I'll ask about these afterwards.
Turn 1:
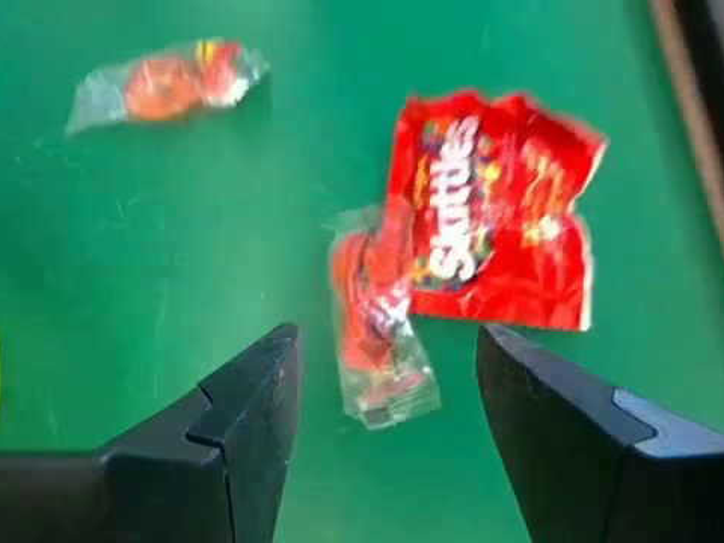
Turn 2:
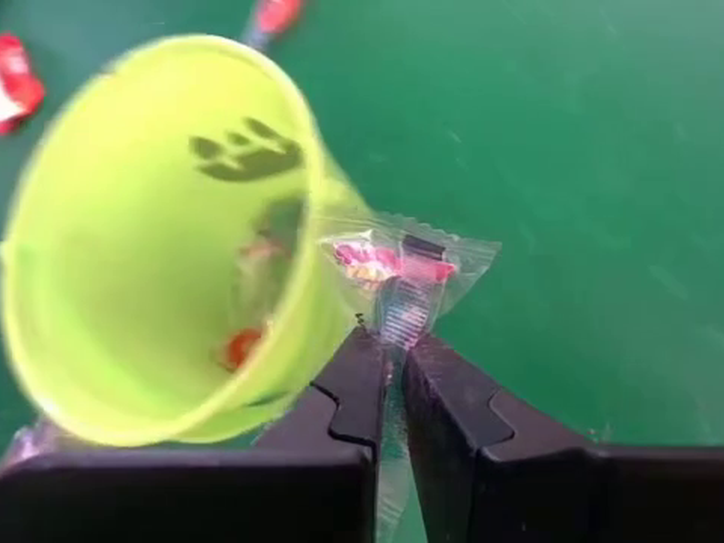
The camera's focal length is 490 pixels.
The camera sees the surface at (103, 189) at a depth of 9 in.
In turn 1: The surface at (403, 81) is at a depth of 7 in.
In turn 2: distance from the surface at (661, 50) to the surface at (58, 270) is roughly 11 in
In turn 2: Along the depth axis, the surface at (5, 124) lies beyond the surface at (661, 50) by 7 in.
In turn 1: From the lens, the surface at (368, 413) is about 6 in away.
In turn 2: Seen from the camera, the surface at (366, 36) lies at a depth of 11 in.
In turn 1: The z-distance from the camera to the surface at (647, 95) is 7 in.
